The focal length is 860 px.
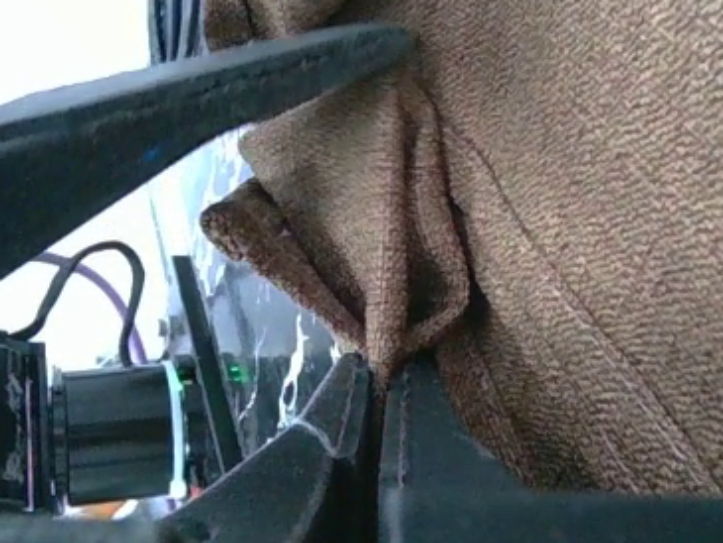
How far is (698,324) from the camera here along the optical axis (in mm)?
87

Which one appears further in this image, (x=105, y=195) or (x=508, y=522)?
(x=105, y=195)

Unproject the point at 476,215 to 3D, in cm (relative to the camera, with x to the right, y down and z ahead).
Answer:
(1.8, -0.9, 13.0)

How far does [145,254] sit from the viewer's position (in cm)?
60.9

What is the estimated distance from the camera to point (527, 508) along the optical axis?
0.033m

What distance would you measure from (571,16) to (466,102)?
1.18 inches

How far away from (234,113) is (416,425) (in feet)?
0.159

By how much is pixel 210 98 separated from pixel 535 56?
4.3 cm

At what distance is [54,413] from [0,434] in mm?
33

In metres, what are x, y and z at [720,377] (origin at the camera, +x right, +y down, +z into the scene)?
(0.037, 0.011, 0.085)

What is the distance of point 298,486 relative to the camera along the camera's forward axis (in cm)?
8.7

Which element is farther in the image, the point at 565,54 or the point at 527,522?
the point at 565,54

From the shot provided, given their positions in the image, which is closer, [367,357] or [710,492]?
[710,492]

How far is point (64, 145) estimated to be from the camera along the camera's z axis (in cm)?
10.5

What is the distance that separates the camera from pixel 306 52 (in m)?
0.125

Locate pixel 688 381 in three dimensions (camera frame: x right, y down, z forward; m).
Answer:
(0.035, 0.012, 0.089)

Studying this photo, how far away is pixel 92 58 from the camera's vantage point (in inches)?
22.94

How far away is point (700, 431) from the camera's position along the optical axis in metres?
0.088

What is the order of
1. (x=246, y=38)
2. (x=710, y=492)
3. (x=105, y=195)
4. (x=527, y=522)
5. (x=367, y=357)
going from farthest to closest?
(x=246, y=38) → (x=367, y=357) → (x=105, y=195) → (x=710, y=492) → (x=527, y=522)

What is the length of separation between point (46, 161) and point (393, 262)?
0.054 m

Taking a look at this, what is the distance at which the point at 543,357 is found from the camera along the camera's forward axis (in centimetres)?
11.6

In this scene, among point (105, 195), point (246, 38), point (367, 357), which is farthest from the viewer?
point (246, 38)
